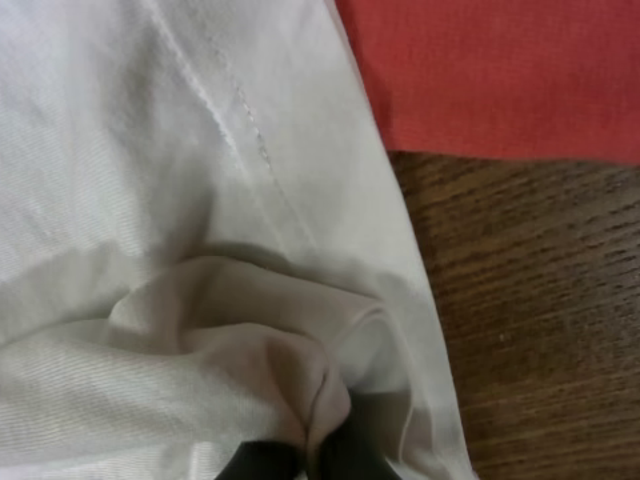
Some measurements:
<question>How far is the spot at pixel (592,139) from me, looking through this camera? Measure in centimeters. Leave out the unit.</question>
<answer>7.1</answer>
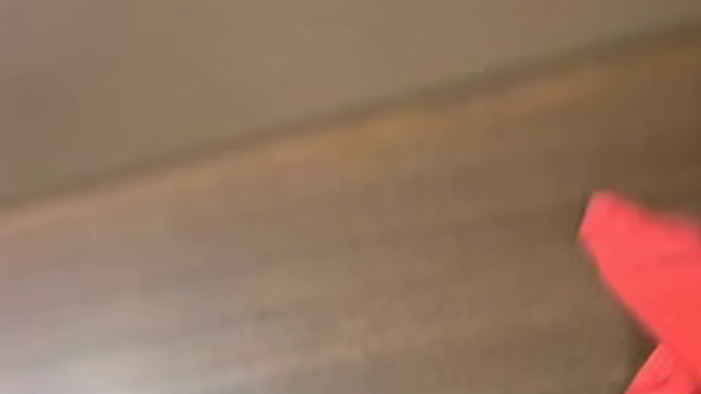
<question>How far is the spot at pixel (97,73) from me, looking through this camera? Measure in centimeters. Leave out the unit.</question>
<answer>52.4</answer>
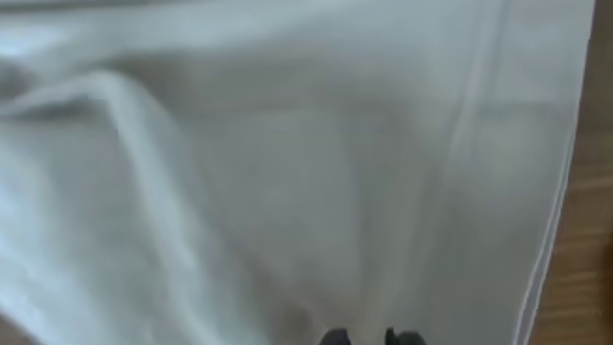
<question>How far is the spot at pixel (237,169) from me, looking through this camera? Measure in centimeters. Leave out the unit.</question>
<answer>23.0</answer>
